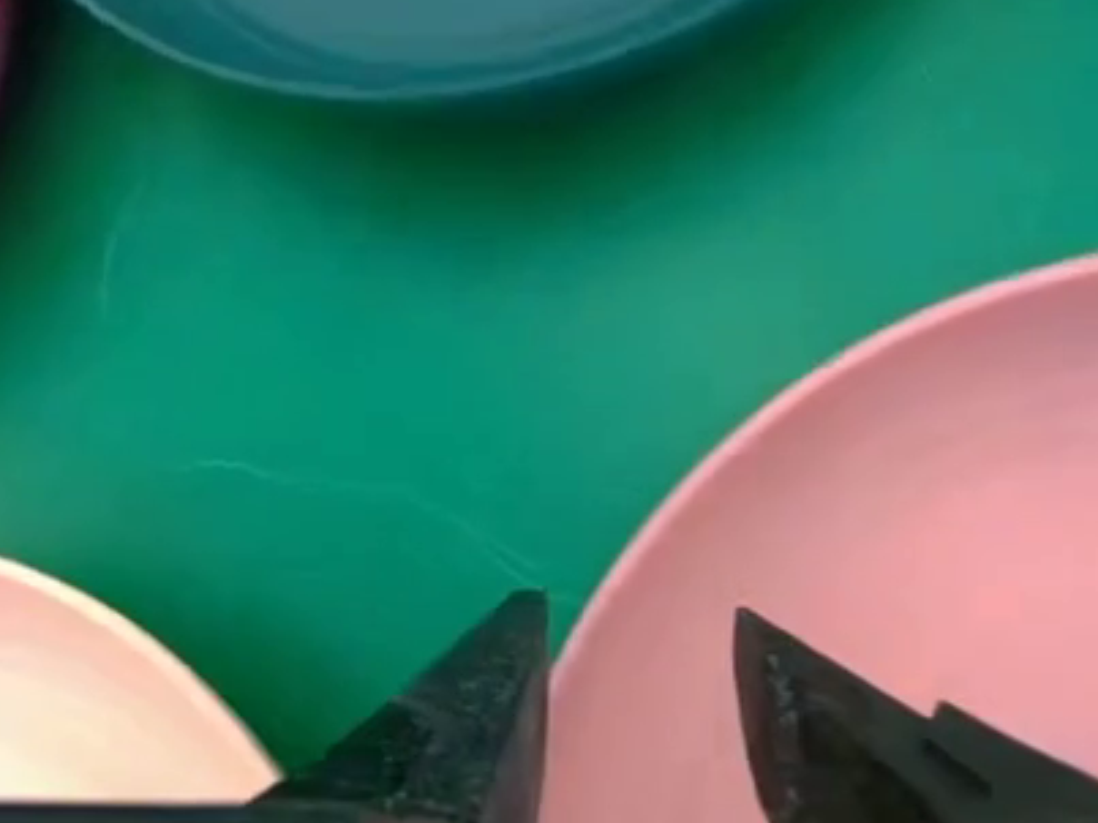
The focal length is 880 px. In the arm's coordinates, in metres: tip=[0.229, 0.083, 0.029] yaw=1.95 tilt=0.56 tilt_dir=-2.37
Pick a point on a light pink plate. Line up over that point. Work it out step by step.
Light pink plate: at (1063, 508)
Where the gripper would land: (651, 616)
Gap right in the image: about 0.061 m
Gap up in the image: about 0.015 m
Image right, in the arm's axes = (cos(yaw), sin(yaw)) = (cos(1.95), sin(1.95)) = (-0.370, 0.929)
Image up, in the arm's axes = (-sin(yaw), cos(yaw)) = (-0.929, -0.370)
Move = gap right * image right + gap up * image up = 0.061 * (-0.370, 0.929) + 0.015 * (-0.929, -0.370) = (-0.037, 0.051) m
Target = tip + move = (0.229, 0.083) + (-0.037, 0.051) = (0.192, 0.134) m
Length of the move = sqrt((-0.037)^2 + 0.051^2) = 0.063 m
Lined up before moving (within 0.02 m)? 0.063 >= 0.02, so no
